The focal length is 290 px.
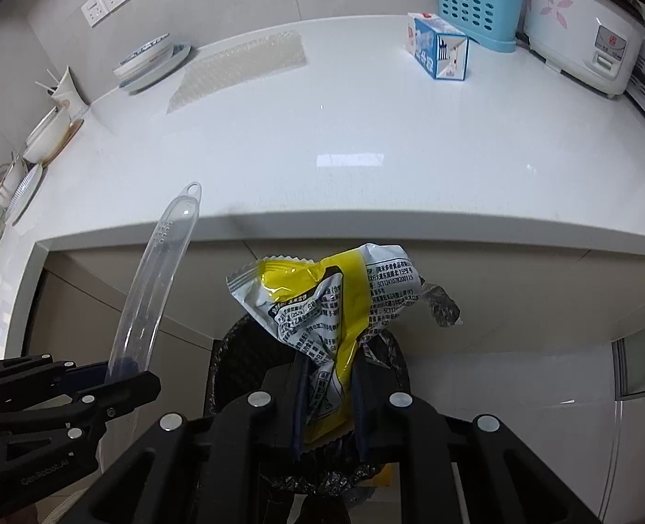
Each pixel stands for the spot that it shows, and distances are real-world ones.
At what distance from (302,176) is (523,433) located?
109.9 cm

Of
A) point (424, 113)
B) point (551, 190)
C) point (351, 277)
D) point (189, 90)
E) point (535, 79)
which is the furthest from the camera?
point (189, 90)

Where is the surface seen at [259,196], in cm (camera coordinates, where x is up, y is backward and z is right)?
(5.2, -22.2, -5.0)

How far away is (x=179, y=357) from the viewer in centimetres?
76.1

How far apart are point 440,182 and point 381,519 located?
1045 mm

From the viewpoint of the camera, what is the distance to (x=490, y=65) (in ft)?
0.952

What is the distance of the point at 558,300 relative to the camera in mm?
342

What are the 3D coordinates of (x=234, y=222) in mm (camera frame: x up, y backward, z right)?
(33, -228, -72)

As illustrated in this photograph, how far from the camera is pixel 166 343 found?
709mm

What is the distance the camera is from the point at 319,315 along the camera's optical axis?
0.104 m

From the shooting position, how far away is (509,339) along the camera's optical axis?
60.1cm

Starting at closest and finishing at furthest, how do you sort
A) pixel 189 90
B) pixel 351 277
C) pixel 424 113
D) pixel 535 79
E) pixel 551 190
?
pixel 351 277 < pixel 551 190 < pixel 424 113 < pixel 535 79 < pixel 189 90

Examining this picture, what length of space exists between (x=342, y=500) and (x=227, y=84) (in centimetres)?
108.6

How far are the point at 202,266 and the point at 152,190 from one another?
0.452 ft

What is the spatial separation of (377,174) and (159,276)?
170 mm

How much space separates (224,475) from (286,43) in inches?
21.90

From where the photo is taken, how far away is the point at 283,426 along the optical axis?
6.8cm

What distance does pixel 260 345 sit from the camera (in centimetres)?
44.5

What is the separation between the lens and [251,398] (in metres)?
0.077

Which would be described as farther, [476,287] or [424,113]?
[476,287]

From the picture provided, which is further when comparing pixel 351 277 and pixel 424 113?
pixel 424 113

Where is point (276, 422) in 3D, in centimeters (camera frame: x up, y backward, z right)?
(-4.4, -7.0, -1.3)

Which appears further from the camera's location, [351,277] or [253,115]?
[253,115]
